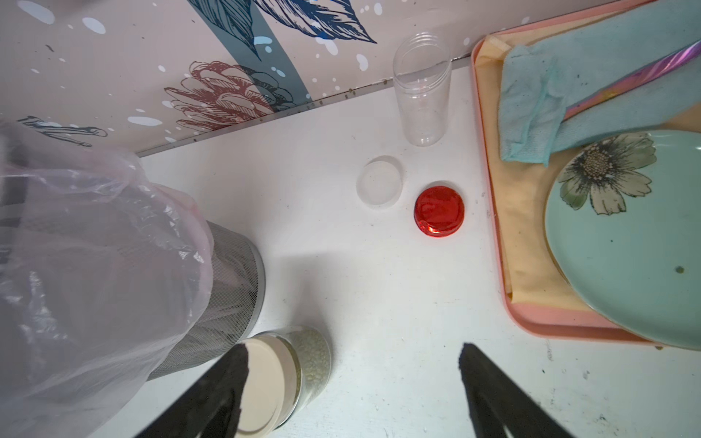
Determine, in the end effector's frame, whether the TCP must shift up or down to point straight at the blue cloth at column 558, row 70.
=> It's up in the gripper's frame.
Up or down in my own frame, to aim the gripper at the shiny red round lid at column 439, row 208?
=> It's down in the gripper's frame.
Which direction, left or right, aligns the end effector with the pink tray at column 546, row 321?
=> Right, as far as I can tell.
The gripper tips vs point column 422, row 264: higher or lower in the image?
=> The gripper tips are lower in the image.
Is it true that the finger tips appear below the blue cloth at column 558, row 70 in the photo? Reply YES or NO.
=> YES.
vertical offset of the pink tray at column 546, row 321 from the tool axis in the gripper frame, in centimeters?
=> Go 12.5 centimeters down.
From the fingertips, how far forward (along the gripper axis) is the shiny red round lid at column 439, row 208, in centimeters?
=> 23.1 centimeters forward.
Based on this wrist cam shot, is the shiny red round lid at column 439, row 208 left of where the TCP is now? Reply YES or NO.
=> NO
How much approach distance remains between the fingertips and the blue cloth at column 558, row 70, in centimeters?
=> 29.1 centimeters.
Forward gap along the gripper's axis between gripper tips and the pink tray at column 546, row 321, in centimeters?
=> Looks like 12.8 centimeters.
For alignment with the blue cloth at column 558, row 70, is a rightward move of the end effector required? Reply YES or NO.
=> YES
